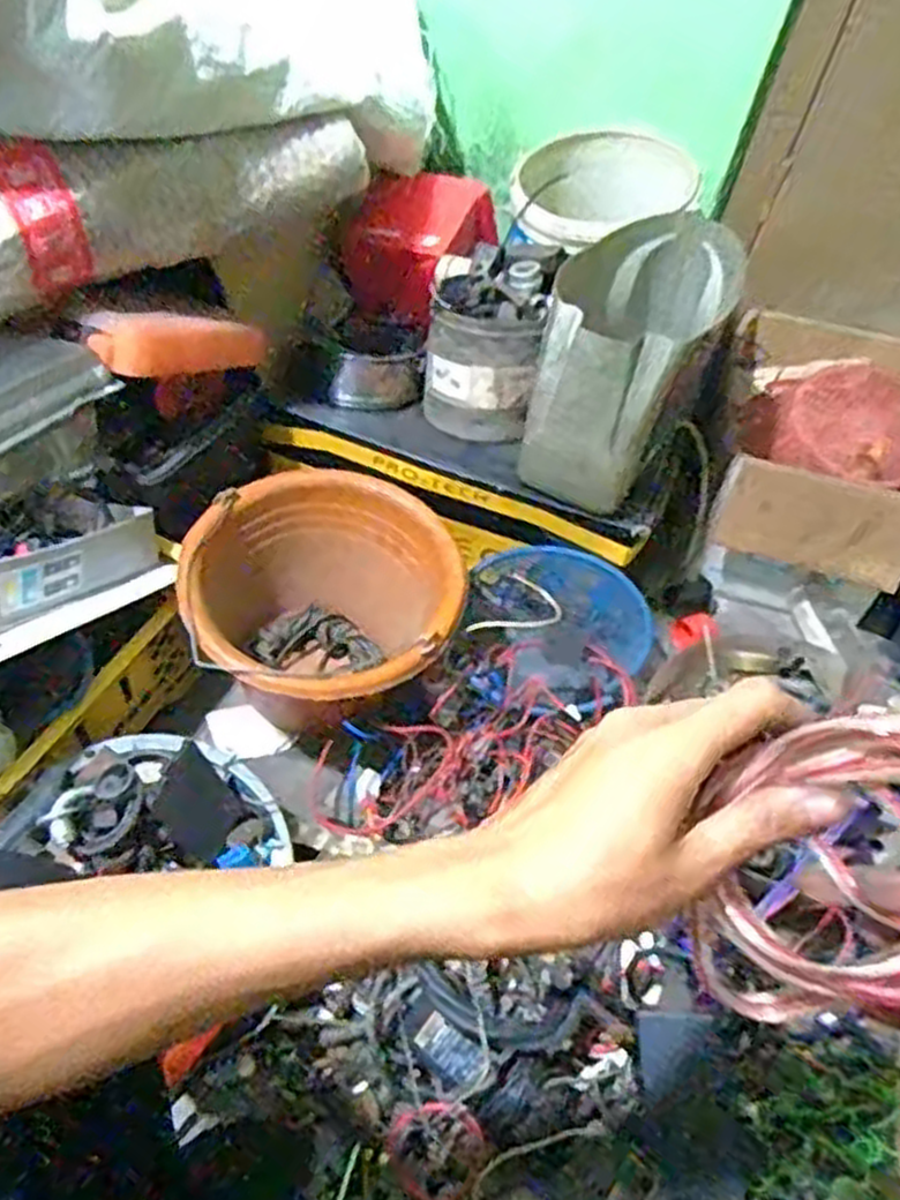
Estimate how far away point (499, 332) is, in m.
0.865
